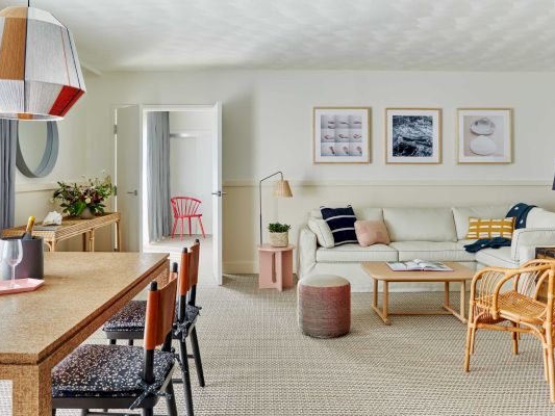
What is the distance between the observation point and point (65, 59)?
1845 mm

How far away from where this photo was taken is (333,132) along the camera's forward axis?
6.06 m

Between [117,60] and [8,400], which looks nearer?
[8,400]

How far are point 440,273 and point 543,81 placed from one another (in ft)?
11.6

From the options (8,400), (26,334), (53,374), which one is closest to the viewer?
(26,334)

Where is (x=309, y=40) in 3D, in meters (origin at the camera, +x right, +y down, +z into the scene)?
(0.31, -1.62, 4.80)

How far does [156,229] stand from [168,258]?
6206 mm

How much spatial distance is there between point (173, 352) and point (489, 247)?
3982mm

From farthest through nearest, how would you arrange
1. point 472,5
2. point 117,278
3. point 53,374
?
point 472,5 > point 117,278 > point 53,374

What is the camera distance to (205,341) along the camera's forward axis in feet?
11.7

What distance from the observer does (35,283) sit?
1.97 meters

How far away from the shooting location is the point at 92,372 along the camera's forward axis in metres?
1.71

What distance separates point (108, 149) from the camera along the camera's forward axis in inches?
241

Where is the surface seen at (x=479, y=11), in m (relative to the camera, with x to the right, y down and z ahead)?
(1.65, -1.61, 4.11)

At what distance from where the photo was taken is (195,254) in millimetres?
2390

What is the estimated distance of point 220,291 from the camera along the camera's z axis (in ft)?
16.9

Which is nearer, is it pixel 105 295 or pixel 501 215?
pixel 105 295

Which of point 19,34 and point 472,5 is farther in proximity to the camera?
point 472,5

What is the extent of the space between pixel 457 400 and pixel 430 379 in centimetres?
30

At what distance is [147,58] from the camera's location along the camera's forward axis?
543 centimetres

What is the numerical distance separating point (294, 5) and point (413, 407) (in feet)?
9.84

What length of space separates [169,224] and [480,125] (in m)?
5.77

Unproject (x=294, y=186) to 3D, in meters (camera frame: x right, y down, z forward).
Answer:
(0.20, -0.26, 6.08)
